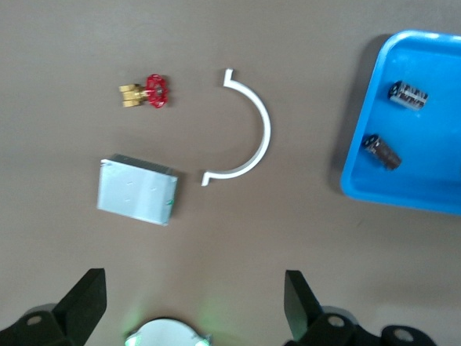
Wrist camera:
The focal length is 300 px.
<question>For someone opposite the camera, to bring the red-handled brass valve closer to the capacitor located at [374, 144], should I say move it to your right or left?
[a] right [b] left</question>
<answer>b</answer>
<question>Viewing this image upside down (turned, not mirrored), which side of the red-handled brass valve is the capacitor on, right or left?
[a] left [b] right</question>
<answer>a</answer>
